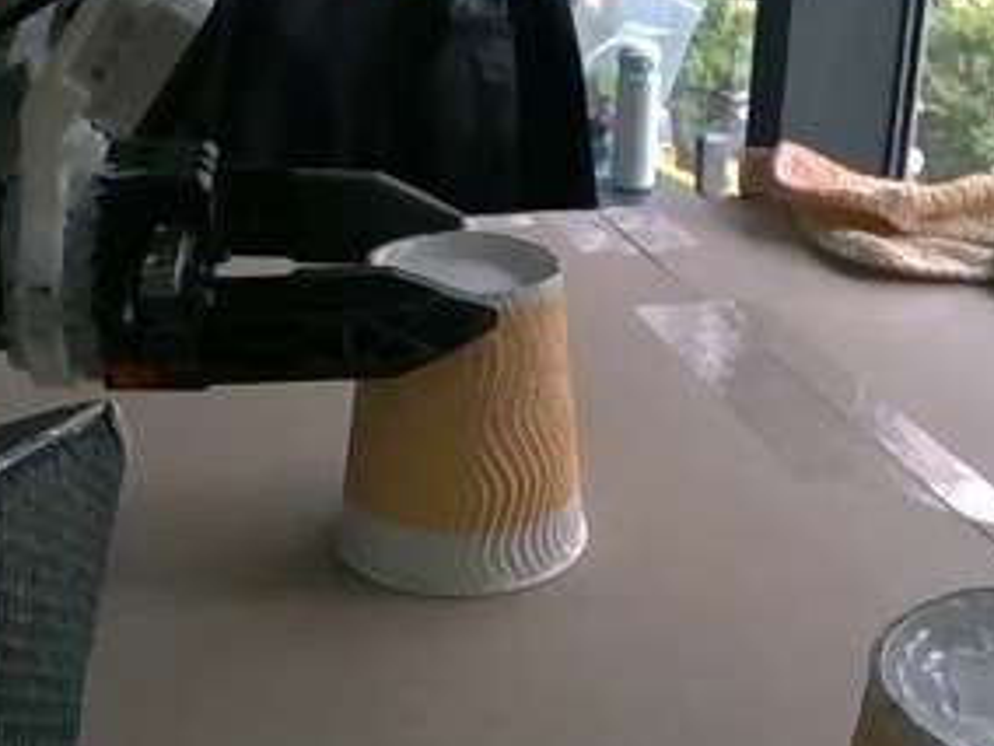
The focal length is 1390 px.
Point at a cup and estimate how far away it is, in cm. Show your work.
Location: (460, 499)
Edge pixels: (462, 232), (462, 593)
Size in the image = 593 - 232 = 361 px
Physical size ~ 9.9 cm
Distance from the camera = focal length * physical size / size in the image = 1390 * 9.9 / 361 = 38.1 cm
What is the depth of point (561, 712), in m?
0.329
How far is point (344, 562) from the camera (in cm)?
38.8
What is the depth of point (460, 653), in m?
0.352
